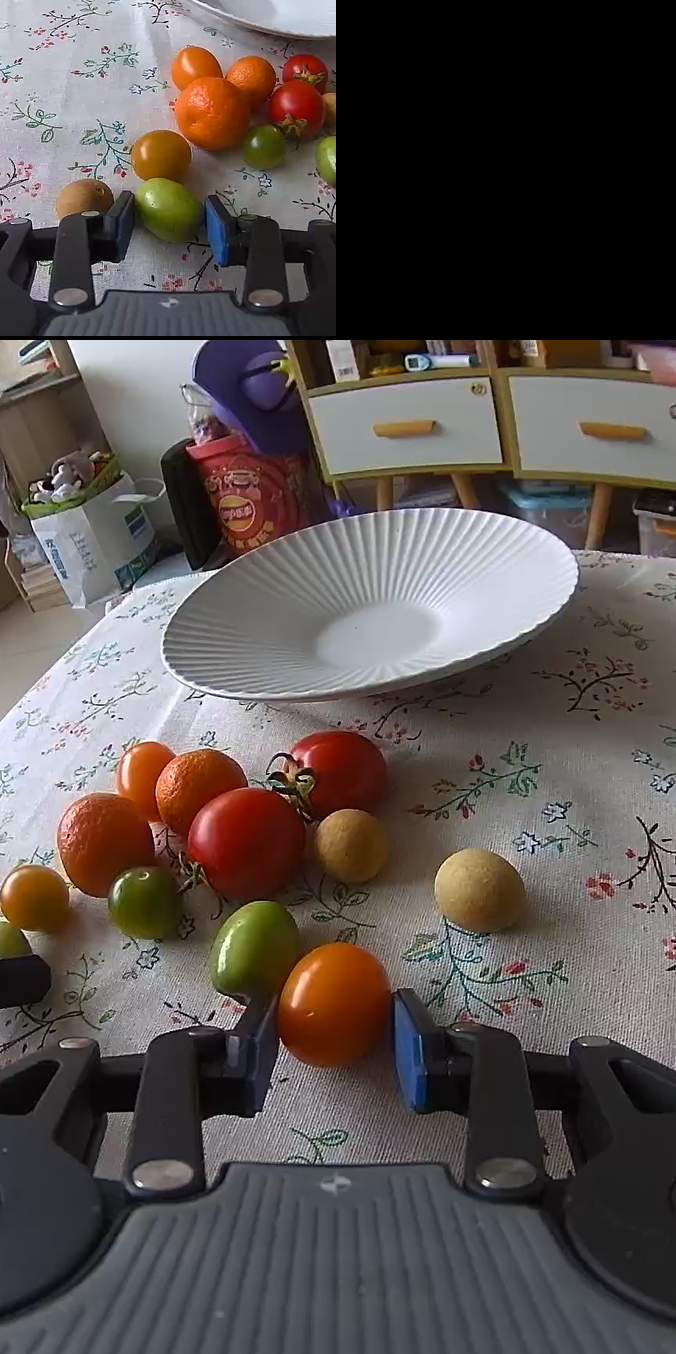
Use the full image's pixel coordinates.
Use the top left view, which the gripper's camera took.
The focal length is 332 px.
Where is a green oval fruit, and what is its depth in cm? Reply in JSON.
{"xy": [168, 210], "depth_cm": 13.9}
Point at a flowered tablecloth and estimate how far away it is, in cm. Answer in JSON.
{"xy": [24, 52], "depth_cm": 22.9}
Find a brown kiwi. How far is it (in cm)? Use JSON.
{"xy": [84, 199], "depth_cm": 14.2}
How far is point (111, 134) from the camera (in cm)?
19.2
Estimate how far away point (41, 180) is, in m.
0.17
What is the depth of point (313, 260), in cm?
8.0
